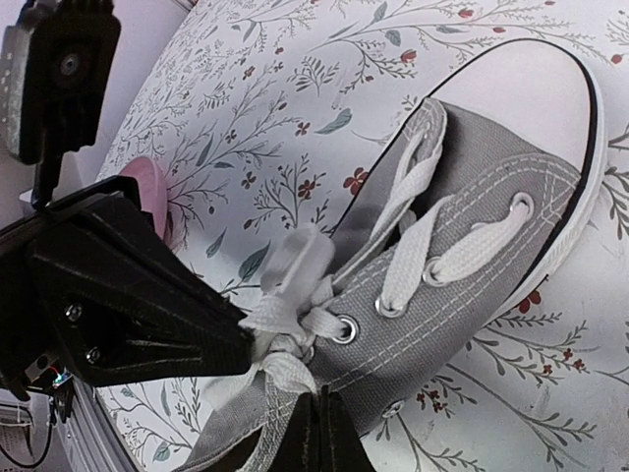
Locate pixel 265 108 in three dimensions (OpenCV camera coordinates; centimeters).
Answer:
(-4.1, -10.3, 26.0)

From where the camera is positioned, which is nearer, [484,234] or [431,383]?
[484,234]

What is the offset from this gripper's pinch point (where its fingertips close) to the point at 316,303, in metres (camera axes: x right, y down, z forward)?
(-0.001, -0.030, 0.011)

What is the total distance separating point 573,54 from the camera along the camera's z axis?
4.89 inches

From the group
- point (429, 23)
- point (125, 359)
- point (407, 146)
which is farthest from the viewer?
point (429, 23)

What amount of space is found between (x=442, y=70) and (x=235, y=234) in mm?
173

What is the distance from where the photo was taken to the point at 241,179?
24.6 centimetres

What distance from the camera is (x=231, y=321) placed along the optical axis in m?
0.097

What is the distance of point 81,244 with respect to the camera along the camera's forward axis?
3.57 inches

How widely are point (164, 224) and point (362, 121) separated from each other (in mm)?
192

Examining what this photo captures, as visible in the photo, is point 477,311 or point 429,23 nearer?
point 477,311

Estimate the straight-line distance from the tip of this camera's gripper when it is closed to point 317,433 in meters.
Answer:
0.023

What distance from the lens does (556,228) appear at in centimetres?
8.8

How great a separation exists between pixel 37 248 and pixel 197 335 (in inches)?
2.34

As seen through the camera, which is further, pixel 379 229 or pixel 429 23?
pixel 429 23

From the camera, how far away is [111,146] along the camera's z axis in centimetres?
53.7

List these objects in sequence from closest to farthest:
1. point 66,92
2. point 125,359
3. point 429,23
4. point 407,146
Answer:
point 66,92, point 125,359, point 407,146, point 429,23

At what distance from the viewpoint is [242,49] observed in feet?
1.090

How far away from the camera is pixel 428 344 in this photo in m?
0.092

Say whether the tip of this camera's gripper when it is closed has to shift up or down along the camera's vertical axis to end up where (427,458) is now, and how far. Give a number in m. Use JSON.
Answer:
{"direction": "down", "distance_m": 0.043}

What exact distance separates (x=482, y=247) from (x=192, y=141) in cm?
30.7

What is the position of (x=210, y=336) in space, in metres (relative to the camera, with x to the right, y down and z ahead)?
(-0.030, 0.030, 0.091)

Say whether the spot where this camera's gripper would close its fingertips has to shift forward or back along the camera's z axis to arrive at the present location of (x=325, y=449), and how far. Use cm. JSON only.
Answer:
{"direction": "back", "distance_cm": 2.8}

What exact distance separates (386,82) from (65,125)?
0.584 feet

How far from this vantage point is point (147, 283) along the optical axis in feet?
0.301

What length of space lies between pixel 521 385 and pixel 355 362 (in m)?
0.072

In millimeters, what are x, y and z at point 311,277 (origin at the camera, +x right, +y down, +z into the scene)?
(-2, 14, 108)
